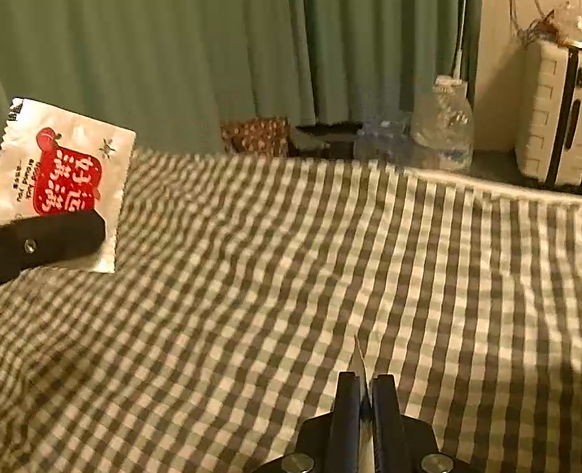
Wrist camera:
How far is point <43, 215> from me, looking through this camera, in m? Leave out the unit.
0.134
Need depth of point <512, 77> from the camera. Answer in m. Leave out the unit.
1.555
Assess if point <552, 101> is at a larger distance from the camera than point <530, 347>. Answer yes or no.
Yes.
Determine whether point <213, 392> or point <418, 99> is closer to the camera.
point <213, 392>
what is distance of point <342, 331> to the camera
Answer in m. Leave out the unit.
0.283
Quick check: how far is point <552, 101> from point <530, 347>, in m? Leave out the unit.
1.377
